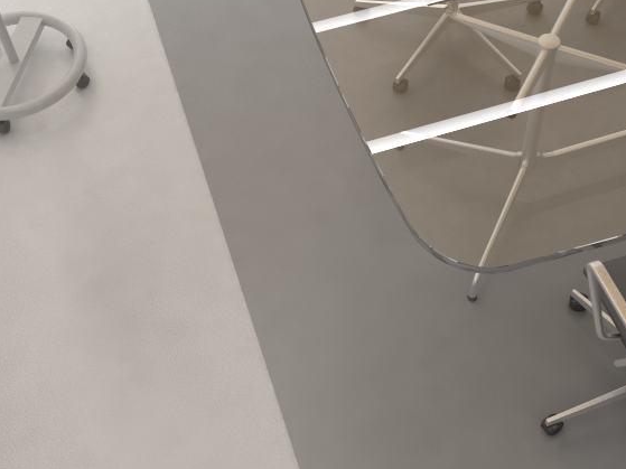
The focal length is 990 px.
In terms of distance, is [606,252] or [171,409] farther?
[606,252]

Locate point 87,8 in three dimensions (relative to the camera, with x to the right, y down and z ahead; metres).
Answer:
(-0.90, -0.91, 3.99)

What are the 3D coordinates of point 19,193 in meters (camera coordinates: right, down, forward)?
(-1.01, -0.14, 3.46)

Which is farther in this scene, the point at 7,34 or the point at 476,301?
the point at 7,34

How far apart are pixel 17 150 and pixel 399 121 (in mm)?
1608

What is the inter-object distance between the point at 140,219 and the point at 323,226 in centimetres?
62

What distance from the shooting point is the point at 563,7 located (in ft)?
9.21

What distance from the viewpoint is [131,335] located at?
3.11 metres

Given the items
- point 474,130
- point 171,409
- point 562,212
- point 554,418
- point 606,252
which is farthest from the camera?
point 606,252

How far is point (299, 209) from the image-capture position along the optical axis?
11.0ft

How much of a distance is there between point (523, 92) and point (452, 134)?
0.25 metres

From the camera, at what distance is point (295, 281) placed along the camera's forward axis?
3178 mm

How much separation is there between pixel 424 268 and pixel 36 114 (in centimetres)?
155

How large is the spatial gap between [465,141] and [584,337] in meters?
0.84

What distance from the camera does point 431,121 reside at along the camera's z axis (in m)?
2.58

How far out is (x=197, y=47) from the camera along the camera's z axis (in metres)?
3.82

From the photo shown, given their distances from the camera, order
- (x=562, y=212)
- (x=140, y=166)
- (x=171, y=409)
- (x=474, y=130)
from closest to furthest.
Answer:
(x=562, y=212)
(x=474, y=130)
(x=171, y=409)
(x=140, y=166)

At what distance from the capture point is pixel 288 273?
3196 mm

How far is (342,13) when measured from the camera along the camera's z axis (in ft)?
9.31

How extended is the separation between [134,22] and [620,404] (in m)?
2.33

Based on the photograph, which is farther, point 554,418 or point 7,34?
point 7,34

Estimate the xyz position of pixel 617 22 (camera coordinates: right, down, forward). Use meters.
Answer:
(0.86, -0.60, 2.76)

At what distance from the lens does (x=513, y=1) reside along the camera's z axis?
9.29ft
